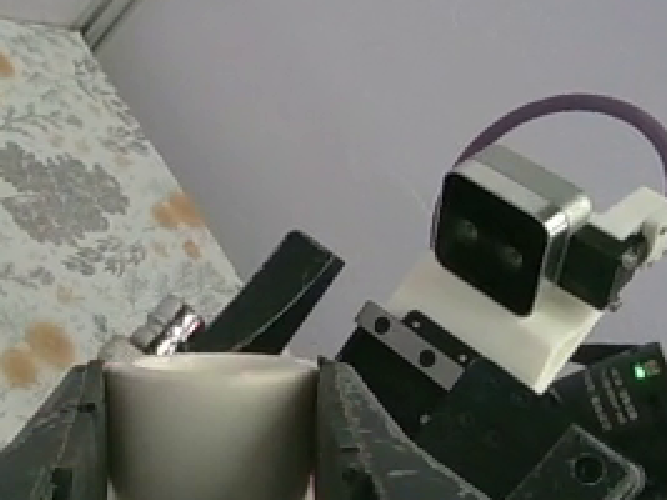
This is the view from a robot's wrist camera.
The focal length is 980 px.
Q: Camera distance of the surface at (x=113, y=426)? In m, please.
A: The surface at (x=113, y=426) sits about 0.136m away.
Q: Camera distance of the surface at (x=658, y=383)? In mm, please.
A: 352mm.
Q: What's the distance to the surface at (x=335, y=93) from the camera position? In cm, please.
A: Roughly 91.9cm from the viewpoint.
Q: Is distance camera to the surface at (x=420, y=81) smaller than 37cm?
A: no
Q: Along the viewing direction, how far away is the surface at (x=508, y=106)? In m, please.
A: 0.853m, roughly.
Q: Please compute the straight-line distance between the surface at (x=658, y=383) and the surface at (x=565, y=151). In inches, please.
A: About 19.8in, straight-line.
